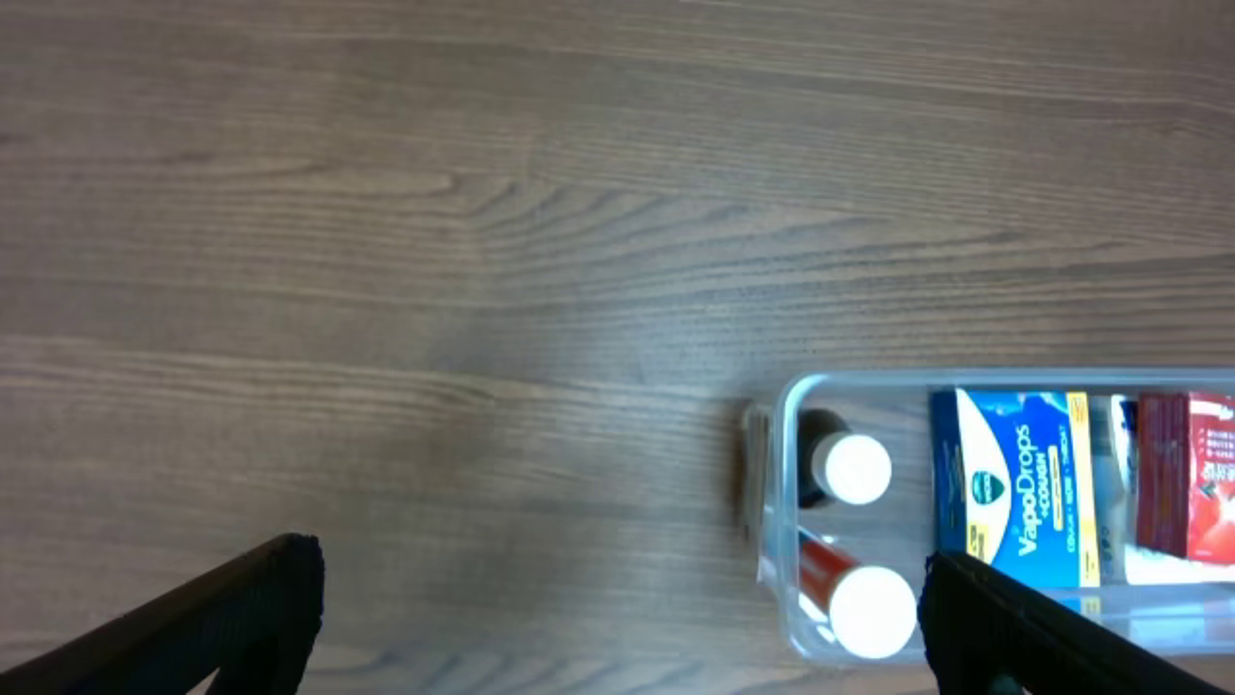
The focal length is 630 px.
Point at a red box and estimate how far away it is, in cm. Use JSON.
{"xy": [1185, 421], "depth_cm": 32.3}
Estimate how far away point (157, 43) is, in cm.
37.9
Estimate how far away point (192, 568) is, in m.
0.352
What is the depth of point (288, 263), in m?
0.372
